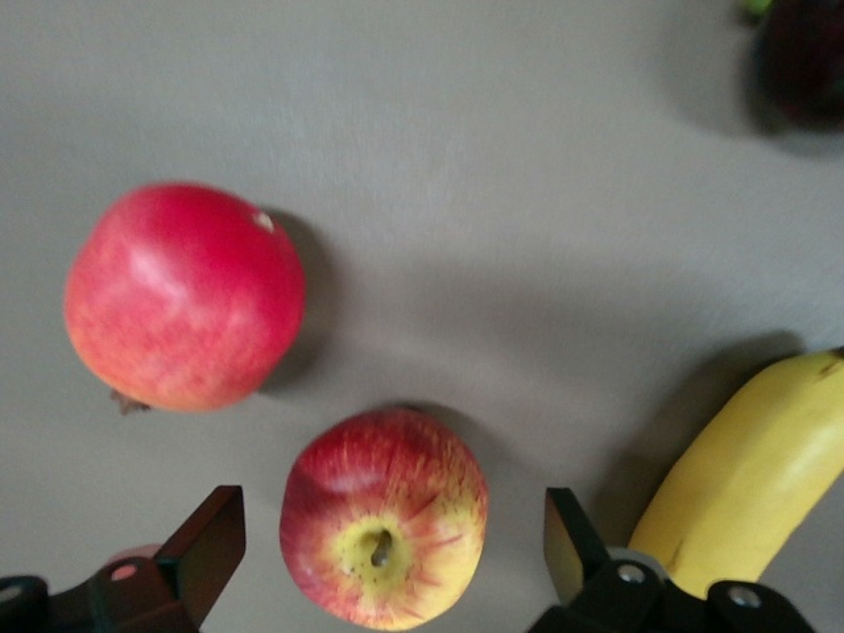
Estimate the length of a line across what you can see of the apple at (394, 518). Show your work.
True size: about 6.7 cm
Edge pixels: (284, 500), (484, 534)
Apparent size = sqrt((484 - 284)^2 + (534 - 500)^2) = 203 px
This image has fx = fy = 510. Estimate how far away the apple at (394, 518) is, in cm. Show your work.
Depth = focal length * true size / apparent size = 510 * 6.7 / 203 = 16.8 cm
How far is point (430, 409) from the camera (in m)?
0.219
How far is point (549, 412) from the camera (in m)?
0.213
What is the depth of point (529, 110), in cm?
19.6
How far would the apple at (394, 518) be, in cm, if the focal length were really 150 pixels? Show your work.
Depth = focal length * true size / apparent size = 150 * 6.7 / 203 = 5.0 cm
